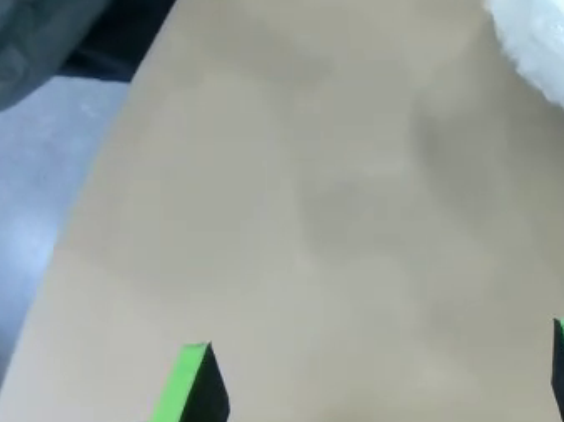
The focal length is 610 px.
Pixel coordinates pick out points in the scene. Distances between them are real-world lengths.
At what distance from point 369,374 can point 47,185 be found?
59.02 inches

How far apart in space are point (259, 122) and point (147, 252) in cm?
10.9

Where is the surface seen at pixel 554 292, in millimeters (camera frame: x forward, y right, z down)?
(279, 135, 42)

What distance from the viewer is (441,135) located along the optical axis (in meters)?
0.292

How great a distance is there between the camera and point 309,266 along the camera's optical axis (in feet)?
1.075

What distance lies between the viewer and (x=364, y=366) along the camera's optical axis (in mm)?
323

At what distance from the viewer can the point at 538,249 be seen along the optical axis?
280mm

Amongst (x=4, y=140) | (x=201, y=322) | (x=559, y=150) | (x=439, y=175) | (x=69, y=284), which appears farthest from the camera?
(x=4, y=140)

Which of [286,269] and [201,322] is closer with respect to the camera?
[286,269]

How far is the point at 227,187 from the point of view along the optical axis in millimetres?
341

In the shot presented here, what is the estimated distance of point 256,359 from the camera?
0.348 meters

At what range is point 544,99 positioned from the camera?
0.270 metres

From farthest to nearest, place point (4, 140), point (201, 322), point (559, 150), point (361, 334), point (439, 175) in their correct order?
point (4, 140), point (201, 322), point (361, 334), point (439, 175), point (559, 150)

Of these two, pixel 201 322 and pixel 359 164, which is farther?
pixel 201 322

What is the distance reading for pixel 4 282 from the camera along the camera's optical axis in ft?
5.737

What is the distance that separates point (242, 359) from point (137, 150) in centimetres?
13.9

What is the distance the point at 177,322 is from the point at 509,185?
211 millimetres

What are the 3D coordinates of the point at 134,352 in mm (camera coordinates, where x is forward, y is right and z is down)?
(383, -98, 92)

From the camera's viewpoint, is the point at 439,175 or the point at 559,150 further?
the point at 439,175

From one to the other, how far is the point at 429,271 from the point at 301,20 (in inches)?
5.83

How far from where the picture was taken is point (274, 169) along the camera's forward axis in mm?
328

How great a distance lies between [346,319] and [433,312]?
4.8 centimetres

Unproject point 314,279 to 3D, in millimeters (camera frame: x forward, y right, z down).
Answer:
(327, 17, 37)
